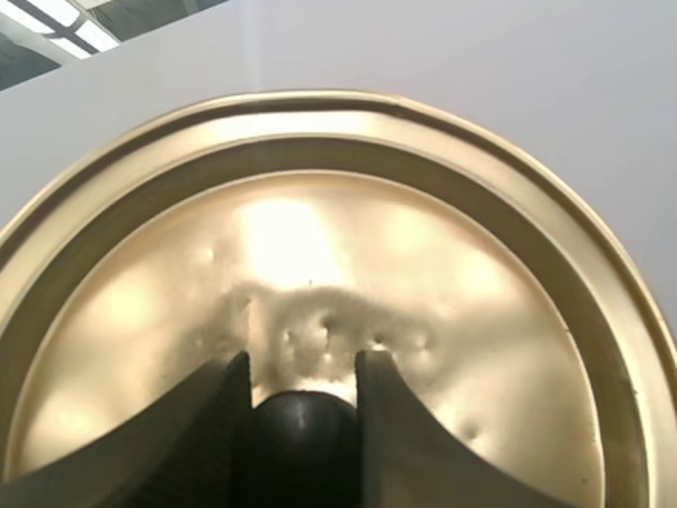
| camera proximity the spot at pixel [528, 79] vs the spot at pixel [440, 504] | The spot at pixel [440, 504] |
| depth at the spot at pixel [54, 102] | 0.346 metres |
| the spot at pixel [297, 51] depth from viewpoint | 0.361 metres |
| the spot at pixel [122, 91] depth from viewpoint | 0.349 metres |
